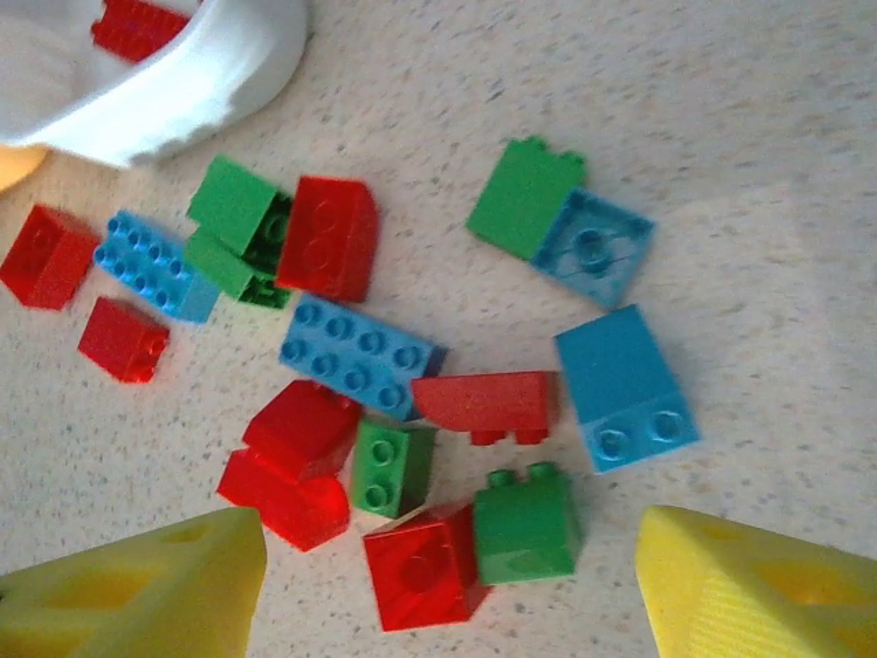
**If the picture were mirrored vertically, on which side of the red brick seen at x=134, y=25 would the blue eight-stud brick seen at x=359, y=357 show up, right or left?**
Right.

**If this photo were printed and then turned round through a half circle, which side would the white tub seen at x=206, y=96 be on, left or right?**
Right.

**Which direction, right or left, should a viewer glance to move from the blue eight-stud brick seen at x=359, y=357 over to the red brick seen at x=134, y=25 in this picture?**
Left.

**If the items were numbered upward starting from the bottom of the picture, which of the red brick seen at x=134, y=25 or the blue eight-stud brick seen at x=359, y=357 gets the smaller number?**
The blue eight-stud brick.

